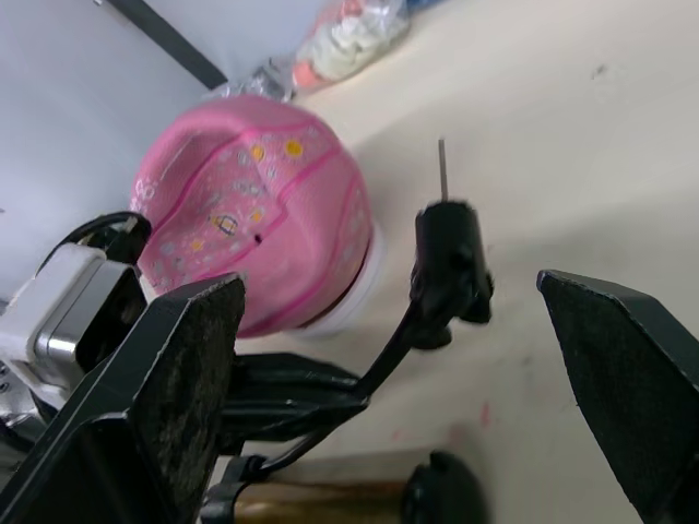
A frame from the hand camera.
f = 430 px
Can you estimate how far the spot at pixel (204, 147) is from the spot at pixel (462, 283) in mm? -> 232 millimeters
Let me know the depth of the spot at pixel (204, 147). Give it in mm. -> 280 millimeters
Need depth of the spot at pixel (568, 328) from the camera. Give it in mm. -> 92 millimeters
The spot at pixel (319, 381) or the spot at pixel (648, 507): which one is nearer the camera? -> the spot at pixel (648, 507)
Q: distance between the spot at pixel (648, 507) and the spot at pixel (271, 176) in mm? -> 223 millimeters
